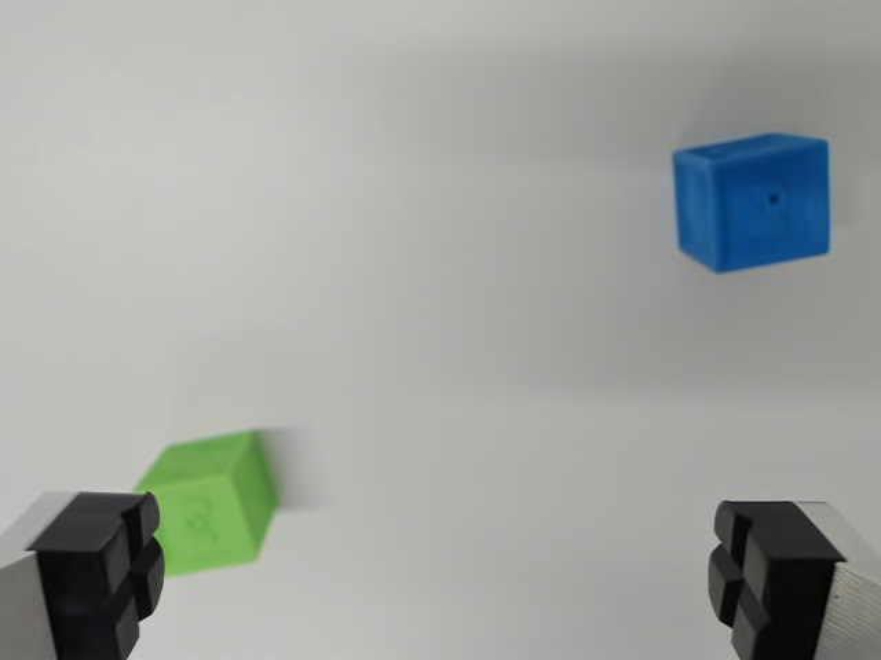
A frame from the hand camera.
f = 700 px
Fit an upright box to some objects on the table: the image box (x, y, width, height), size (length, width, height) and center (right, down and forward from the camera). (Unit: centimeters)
1. blue cube: [673, 133, 157, 139], [5.7, 5.6, 5.3], [15.1, -6.6, 34.9] cm
2. green cube: [135, 432, 142, 143], [5.7, 5.7, 5.2], [-13.0, 9.6, 40.5] cm

